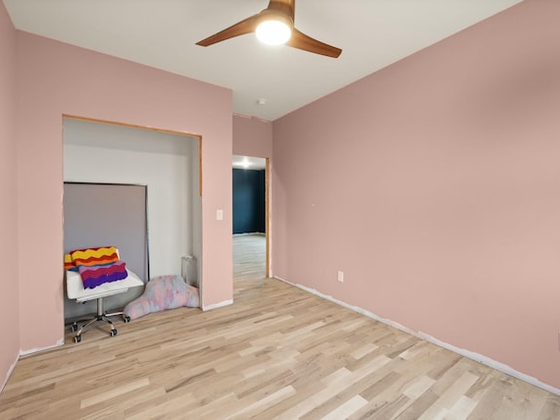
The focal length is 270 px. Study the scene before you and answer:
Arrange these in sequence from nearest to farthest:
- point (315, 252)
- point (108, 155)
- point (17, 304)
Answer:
point (17, 304)
point (108, 155)
point (315, 252)

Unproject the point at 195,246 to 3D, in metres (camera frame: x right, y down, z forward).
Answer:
(-1.14, 0.50, 3.61)

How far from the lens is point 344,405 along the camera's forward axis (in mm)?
1693

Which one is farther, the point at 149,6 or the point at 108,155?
the point at 108,155

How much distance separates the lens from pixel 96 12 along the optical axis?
202 cm

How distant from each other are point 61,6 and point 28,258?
1994mm

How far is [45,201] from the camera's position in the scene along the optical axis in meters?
2.33

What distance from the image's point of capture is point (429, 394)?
5.87 feet

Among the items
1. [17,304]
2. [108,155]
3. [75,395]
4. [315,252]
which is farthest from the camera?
[315,252]

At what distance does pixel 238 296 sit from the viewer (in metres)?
3.65

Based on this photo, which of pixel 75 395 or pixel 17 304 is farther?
pixel 17 304

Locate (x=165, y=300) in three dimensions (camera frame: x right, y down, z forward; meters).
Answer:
(-1.36, 1.07, 3.17)

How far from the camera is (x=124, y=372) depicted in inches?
79.3

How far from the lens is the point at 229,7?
198cm

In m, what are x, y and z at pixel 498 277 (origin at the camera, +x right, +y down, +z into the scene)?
(1.67, 0.51, 2.05)

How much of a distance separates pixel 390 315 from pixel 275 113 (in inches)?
125

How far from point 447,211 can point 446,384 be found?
4.36 ft

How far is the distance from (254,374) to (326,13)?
2.76 meters

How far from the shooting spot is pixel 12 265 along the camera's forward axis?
207cm

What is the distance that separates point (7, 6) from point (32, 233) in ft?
5.61

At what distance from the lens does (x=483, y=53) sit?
208 cm

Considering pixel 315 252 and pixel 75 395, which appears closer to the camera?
pixel 75 395

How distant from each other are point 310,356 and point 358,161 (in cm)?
211
